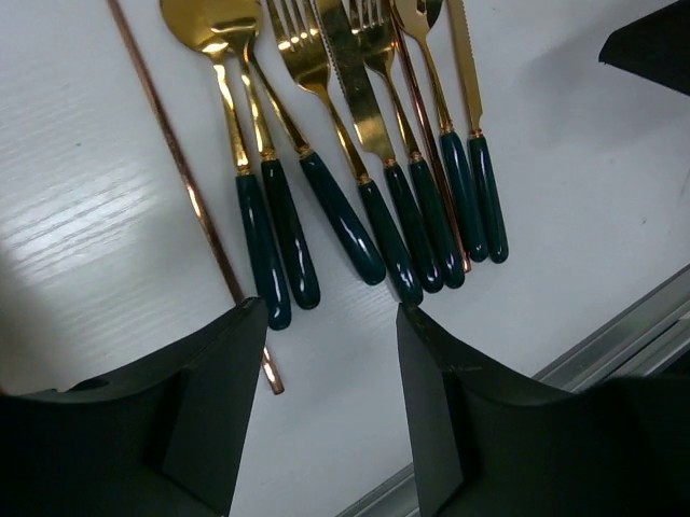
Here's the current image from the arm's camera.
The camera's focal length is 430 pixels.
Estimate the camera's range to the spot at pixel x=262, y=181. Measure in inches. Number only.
8.4
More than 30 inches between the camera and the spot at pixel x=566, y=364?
No
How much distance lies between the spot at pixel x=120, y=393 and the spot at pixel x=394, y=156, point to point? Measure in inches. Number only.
7.9
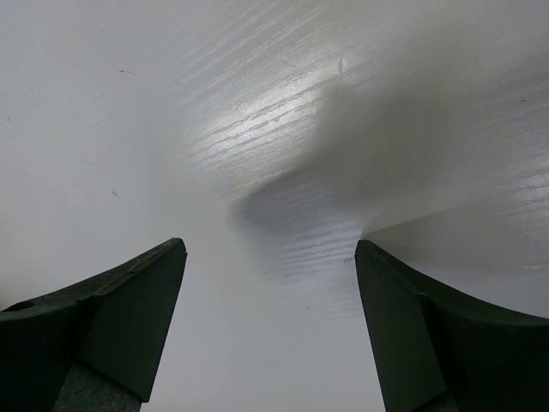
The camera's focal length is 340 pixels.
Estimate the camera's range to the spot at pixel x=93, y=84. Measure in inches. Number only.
6.8
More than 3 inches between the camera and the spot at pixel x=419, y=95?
Yes
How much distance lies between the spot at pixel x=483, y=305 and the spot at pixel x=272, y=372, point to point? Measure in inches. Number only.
6.4
